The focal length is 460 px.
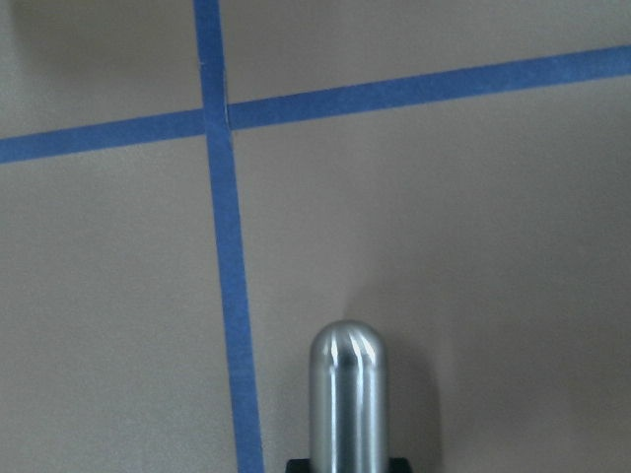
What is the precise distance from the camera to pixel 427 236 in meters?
0.155

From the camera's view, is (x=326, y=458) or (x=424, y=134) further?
(x=424, y=134)

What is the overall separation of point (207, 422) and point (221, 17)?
0.147 m

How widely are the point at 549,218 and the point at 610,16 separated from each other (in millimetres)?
68

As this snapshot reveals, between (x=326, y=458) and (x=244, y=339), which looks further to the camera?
(x=244, y=339)

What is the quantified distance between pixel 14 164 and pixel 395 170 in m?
0.147

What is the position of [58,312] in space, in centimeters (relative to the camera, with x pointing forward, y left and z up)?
(17.5, 9.9, -2.8)

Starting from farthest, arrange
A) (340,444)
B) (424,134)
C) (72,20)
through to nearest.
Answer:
(72,20) > (424,134) > (340,444)

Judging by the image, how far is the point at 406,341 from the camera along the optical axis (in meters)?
0.155

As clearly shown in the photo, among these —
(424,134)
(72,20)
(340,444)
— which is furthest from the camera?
(72,20)

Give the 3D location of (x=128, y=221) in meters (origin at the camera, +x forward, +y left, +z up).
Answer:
(0.171, 0.070, 0.007)

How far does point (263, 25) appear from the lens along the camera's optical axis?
0.164 m

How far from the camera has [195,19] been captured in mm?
168

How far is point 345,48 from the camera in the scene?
6.28 inches

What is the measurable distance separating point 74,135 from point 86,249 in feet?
0.144

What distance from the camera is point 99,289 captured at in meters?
0.173

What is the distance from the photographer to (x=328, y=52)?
160 mm

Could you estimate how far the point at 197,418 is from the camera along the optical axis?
0.167m

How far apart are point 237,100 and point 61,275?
0.311ft

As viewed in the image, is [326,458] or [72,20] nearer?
[326,458]

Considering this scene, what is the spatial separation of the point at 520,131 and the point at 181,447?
0.532ft

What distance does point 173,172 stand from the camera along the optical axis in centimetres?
16.9

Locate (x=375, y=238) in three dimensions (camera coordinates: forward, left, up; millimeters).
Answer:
(157, -20, 0)
